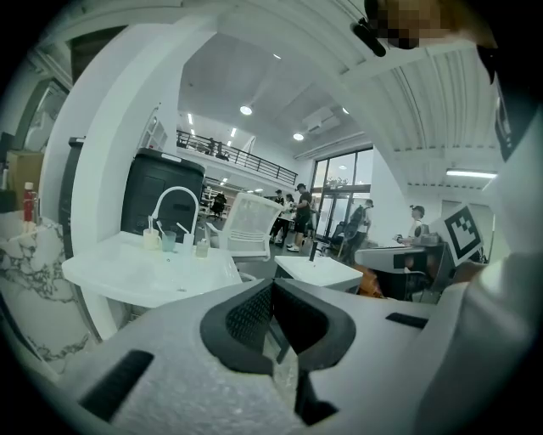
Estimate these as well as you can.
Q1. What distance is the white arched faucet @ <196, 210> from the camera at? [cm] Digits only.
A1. 62.2

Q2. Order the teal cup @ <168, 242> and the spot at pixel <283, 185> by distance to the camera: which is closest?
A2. teal cup @ <168, 242>

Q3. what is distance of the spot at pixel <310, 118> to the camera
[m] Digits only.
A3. 4.614

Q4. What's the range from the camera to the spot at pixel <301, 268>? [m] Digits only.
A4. 0.886

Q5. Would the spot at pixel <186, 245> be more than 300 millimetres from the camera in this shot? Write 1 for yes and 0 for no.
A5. 1

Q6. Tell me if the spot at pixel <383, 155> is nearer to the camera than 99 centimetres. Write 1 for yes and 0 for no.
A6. 0

